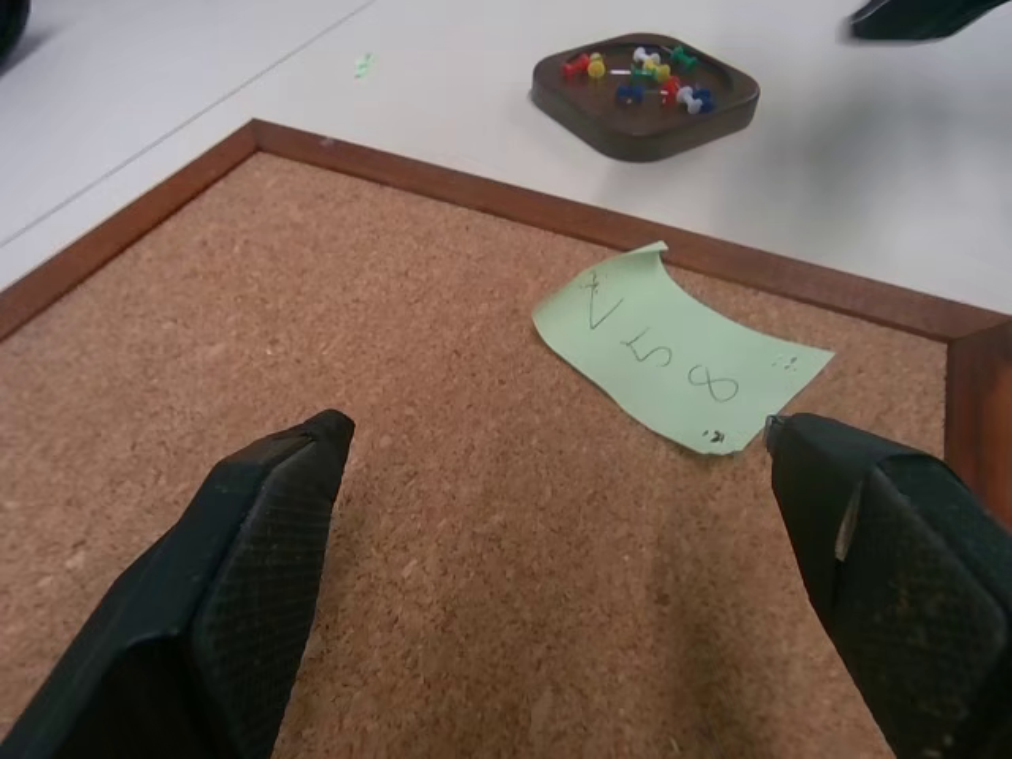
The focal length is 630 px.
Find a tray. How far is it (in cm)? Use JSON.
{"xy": [645, 125], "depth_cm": 26.7}
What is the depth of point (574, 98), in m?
0.28
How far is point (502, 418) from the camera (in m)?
0.17
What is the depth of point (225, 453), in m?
0.16
